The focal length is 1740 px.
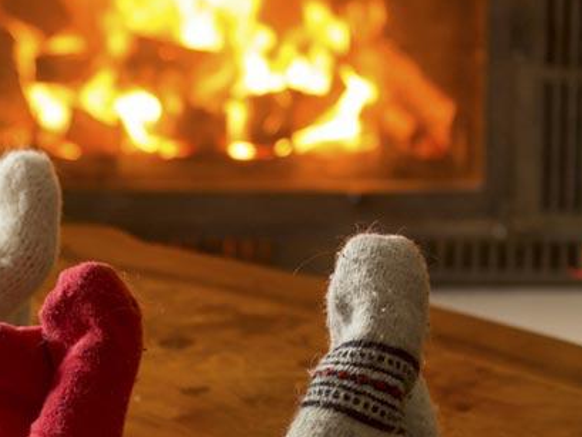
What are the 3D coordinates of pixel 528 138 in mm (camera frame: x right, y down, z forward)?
(360, -121, 2717)

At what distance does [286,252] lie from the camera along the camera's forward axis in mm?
2738

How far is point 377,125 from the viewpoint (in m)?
2.77

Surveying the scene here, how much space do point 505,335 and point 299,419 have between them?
0.56 meters

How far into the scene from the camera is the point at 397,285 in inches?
45.6

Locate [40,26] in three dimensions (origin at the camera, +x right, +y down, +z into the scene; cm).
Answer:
(-39, -30, 273)

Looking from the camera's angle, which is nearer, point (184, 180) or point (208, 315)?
point (208, 315)

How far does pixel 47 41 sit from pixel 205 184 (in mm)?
337

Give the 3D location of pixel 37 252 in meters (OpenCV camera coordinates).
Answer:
(-0.20, 0.03, 1.39)

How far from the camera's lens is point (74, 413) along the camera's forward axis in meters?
1.16

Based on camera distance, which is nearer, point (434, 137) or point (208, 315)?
point (208, 315)

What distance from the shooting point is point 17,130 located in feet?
9.05

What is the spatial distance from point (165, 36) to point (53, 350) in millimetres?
1559

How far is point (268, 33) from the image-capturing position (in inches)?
108

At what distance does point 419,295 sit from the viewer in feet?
3.85

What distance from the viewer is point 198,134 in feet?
9.06

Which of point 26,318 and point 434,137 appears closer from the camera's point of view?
point 26,318

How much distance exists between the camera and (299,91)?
9.02ft

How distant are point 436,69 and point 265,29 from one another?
27 centimetres

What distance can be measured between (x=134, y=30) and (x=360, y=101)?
1.22 ft

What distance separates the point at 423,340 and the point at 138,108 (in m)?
1.64
